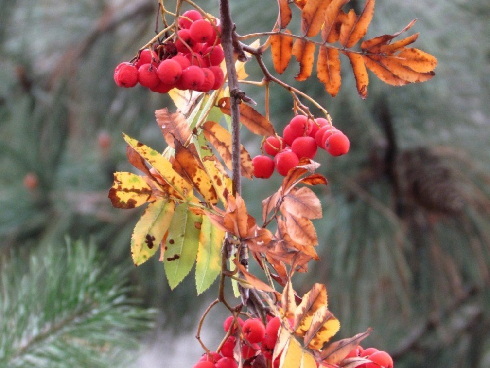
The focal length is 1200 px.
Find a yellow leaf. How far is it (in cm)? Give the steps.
Position in the image: (208, 255)
Endpoints: (204, 290), (208, 218)
Size in the image = √((208 − 204)² + (290 − 218)²) = 72 px
Actual size ≈ 2.8 cm
Distance = focal length × actual size ÷ size in the image = 1200 × 2.8 ÷ 72 = 46.7 cm
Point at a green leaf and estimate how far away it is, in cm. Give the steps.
Position in the image: (181, 246)
Endpoints: (173, 288), (186, 205)
Size in the image = √((186 − 173)² + (288 − 205)²) = 84 px
Actual size ≈ 3.2 cm
Distance = focal length × actual size ÷ size in the image = 1200 × 3.2 ÷ 84 = 45.7 cm
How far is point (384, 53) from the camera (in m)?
0.473
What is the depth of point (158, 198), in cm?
45.2
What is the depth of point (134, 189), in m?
0.444
